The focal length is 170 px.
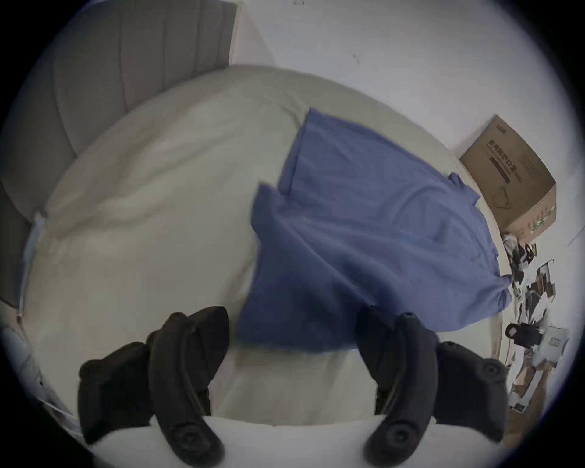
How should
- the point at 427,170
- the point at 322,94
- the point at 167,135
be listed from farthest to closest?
1. the point at 322,94
2. the point at 427,170
3. the point at 167,135

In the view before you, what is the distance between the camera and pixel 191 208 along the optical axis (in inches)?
5.46

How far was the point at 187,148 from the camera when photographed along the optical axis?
6.52 inches

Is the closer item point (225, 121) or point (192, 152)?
point (192, 152)

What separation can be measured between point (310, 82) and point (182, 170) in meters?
0.587

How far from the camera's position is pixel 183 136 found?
0.574ft

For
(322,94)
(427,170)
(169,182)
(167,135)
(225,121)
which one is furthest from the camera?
(322,94)

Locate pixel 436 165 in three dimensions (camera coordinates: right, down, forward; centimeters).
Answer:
(42.3, -20.5, 36.6)

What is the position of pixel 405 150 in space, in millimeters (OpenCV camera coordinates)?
(259, -192, 312)

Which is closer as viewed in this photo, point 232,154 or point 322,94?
point 232,154

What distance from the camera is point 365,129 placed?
0.982ft

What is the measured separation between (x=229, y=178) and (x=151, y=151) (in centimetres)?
12.2

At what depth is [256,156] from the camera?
0.587 feet

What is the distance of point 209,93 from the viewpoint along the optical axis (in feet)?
0.859

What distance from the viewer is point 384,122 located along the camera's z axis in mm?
398

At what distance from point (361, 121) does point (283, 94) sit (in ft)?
0.628

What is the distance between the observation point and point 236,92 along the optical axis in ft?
0.915

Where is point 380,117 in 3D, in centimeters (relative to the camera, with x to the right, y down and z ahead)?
(27.3, -36.4, 41.3)

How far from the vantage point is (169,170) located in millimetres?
148

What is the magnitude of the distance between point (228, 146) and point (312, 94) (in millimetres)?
344

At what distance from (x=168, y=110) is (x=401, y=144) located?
0.511 metres

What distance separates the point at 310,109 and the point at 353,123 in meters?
0.093
